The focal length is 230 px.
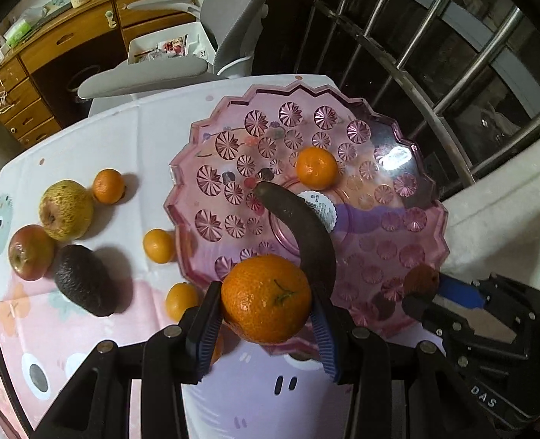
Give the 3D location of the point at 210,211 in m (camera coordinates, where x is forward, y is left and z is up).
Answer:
(0.195, 0.051, 0.007)

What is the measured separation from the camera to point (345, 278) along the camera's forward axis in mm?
219

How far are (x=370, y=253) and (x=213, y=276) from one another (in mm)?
164

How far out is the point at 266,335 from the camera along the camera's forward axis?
0.091 meters

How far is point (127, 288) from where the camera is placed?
0.652 feet

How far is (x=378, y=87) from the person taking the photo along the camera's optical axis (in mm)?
389

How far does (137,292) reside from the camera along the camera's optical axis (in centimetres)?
20.0

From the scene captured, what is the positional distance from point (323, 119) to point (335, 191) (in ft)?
0.287

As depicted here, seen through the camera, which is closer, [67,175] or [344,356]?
[344,356]

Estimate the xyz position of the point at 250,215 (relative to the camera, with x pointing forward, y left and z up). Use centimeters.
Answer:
(23.4, 2.0, 0.4)

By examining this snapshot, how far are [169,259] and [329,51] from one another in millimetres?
608

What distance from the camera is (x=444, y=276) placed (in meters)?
0.142

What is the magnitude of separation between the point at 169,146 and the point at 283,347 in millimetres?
251

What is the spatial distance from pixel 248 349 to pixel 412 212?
228 millimetres

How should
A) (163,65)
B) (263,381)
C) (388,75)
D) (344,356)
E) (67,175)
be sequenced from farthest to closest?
(388,75) → (163,65) → (67,175) → (263,381) → (344,356)

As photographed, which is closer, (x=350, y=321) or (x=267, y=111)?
(x=350, y=321)

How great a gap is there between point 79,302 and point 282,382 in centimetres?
21.2

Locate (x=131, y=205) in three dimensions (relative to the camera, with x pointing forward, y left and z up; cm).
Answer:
(22.8, 15.3, 1.7)

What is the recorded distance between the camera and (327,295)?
4.00 inches

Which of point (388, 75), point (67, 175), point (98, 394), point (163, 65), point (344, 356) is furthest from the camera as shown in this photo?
point (388, 75)

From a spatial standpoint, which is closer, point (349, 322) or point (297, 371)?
point (349, 322)

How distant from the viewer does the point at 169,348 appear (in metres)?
0.066

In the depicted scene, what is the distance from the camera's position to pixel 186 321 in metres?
0.083
